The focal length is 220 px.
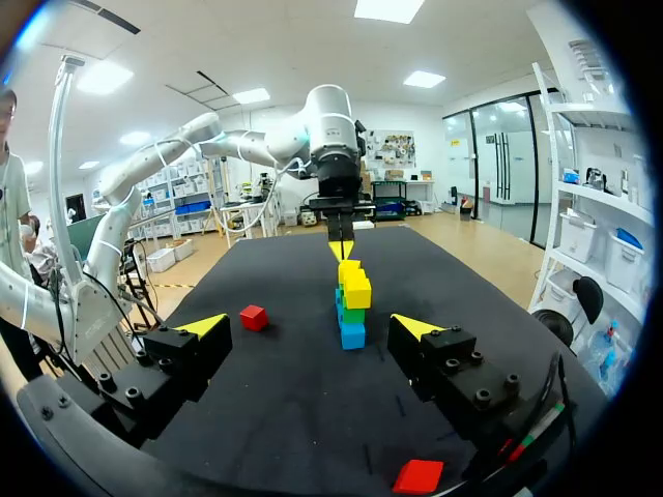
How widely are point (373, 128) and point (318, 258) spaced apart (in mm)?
4460

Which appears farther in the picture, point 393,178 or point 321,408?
point 393,178

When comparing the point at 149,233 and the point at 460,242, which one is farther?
the point at 149,233

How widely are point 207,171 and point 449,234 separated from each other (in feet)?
14.910

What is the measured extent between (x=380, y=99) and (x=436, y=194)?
249.8cm

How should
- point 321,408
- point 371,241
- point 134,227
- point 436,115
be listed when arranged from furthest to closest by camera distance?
point 436,115 → point 134,227 → point 371,241 → point 321,408

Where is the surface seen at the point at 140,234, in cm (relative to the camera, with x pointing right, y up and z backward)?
(-457.6, 15.7, -432.9)

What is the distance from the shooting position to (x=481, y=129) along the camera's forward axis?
294.2cm

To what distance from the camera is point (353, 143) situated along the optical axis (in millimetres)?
375

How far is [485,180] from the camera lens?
320.3cm

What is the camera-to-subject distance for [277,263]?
59.4cm

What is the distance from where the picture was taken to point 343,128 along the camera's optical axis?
371 mm

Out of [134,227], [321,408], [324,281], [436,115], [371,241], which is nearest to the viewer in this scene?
[321,408]

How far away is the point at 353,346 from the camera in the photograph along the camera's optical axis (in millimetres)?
272

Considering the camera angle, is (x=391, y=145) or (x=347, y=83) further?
(x=391, y=145)

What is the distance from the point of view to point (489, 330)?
0.239 meters

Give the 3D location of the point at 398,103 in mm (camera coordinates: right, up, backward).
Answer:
(1827, 3087, -3953)

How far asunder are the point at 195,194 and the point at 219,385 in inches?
188.56

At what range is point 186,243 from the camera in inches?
119.27

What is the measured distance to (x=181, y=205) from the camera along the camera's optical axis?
4.098 metres

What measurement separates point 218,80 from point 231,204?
6.692 ft

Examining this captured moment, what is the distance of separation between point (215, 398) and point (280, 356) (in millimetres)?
108

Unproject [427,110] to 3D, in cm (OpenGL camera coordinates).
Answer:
(258.6, 305.3, -397.6)
